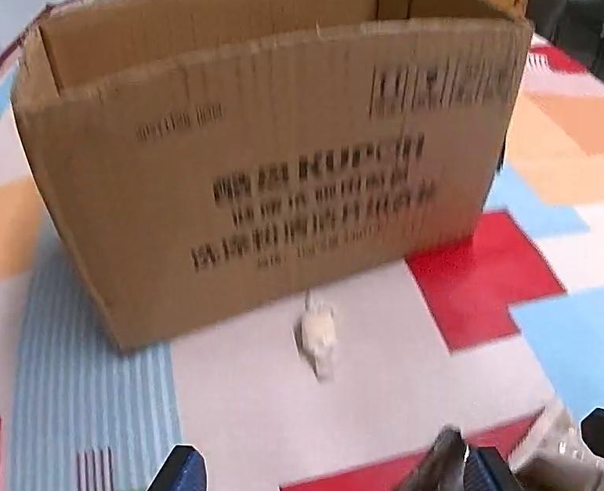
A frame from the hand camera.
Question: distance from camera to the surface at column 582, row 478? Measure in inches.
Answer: Roughly 6.6 in

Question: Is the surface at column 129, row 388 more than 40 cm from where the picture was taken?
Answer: No

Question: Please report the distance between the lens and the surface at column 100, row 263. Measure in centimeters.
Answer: Roughly 19.8 cm

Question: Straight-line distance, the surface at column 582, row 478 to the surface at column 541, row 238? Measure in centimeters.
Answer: Roughly 18.6 cm

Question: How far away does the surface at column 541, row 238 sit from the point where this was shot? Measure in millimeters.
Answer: Roughly 312 mm

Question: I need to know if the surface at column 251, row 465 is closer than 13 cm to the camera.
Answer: No

